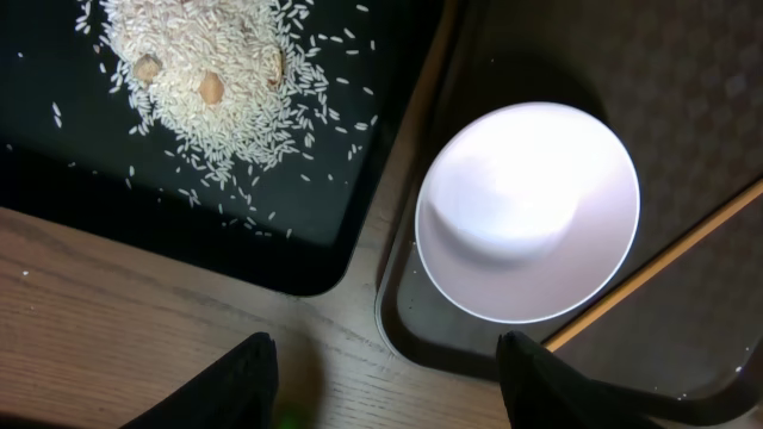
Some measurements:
Along the gripper's own axes, the brown tray at pixel (650, 63) is offset from the fingertips by 16 centimeters to the right, 5 centimeters up and 18 centimeters forward.
Counting only the direction the gripper points, the white bowl at pixel (528, 203) is ahead of the jaw tips by 15 centimeters.
The lateral correction needed for the white bowl at pixel (528, 203) is to the right.
The lateral offset of the black tray at pixel (86, 200) from the gripper fingertips is 18 centimeters to the left.
Projected onto the approach axis, the distance from the fingertips to the black tray at pixel (86, 200) comes to 14 centimeters.
